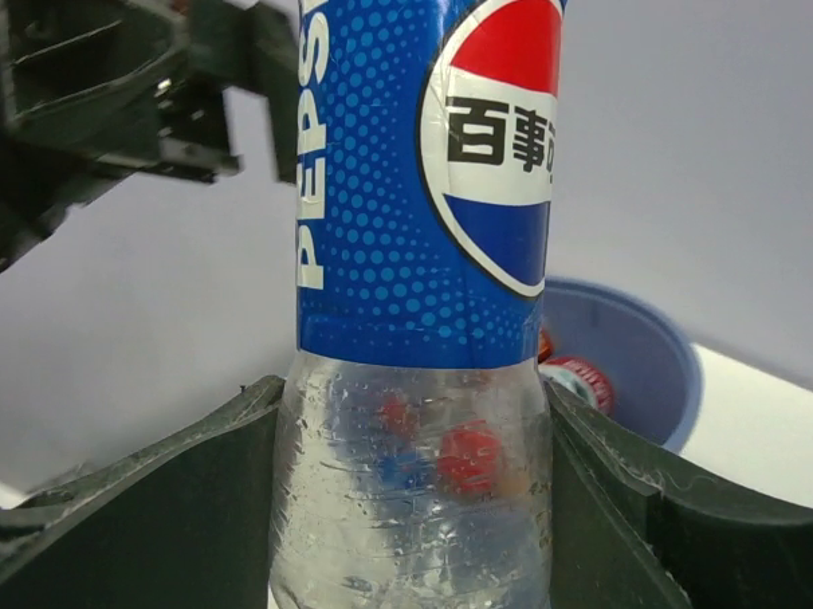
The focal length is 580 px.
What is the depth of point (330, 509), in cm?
10.0
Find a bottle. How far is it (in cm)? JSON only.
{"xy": [412, 543], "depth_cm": 9.8}
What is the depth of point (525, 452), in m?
0.105
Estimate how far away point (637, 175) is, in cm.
75.5
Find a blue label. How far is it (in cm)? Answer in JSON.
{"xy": [428, 74], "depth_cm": 9.1}
